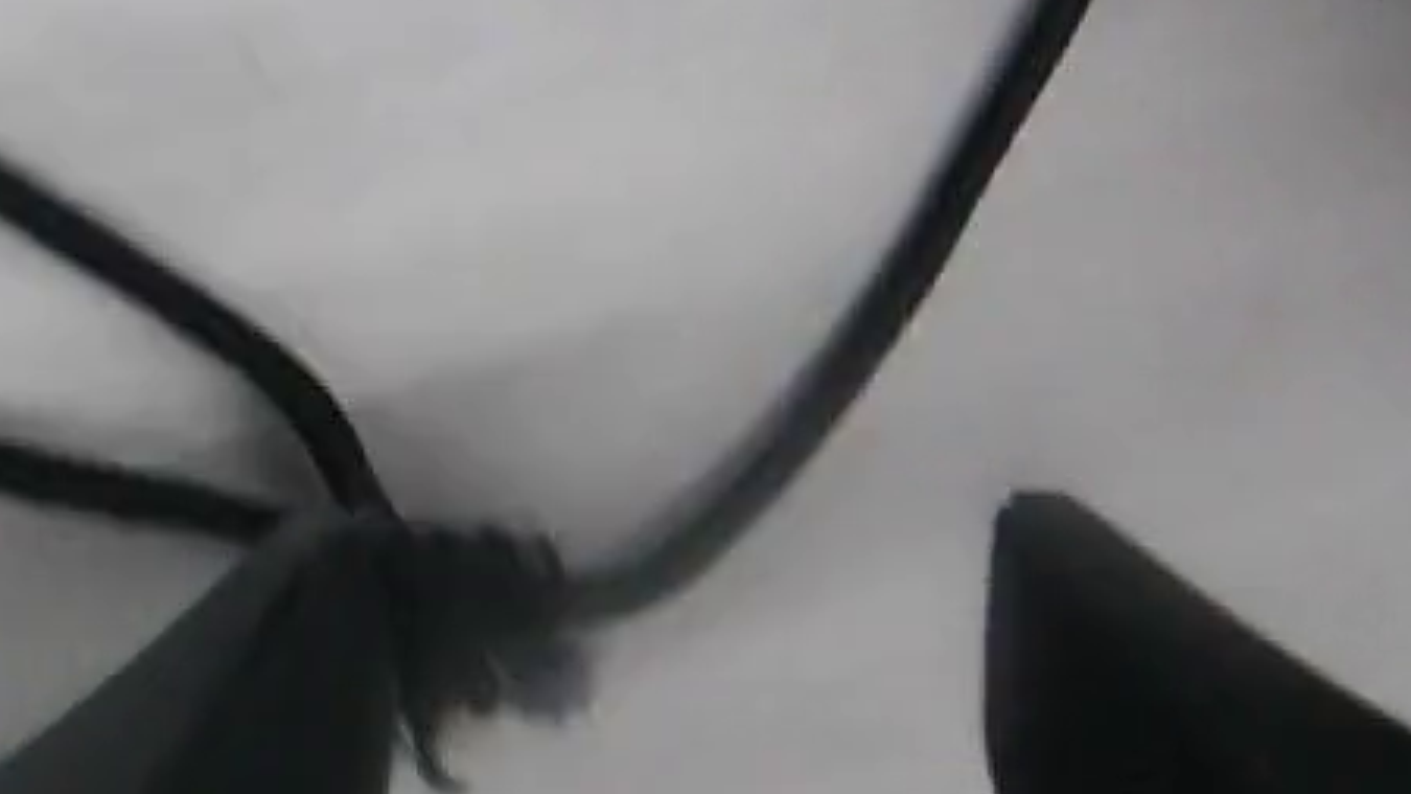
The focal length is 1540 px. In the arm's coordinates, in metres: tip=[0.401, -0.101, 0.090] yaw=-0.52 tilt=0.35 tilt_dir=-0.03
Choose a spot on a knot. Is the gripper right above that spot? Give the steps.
Knot: at (475, 597)
Going straight down, the gripper lands at: (452, 362)
Offset right in the image ≈ 0.002 m
Offset up in the image ≈ -0.034 m
Image right, in the arm's axes = (cos(yaw), sin(yaw)) = (cos(-0.52), sin(-0.52)) = (0.868, -0.497)
Image up, in the arm's axes = (-sin(yaw), cos(yaw)) = (0.497, 0.868)
Move = offset right * image right + offset up * image up = 0.002 * (0.868, -0.497) + (-0.034) * (0.497, 0.868) = (-0.015, -0.031) m
Target = tip + move = (0.401, -0.101) + (-0.015, -0.031) = (0.386, -0.132) m
Length of the move = sqrt((-0.015)^2 + (-0.031)^2) = 0.034 m
Lined up (within 0.02 m)? 0.034 >= 0.02, so no
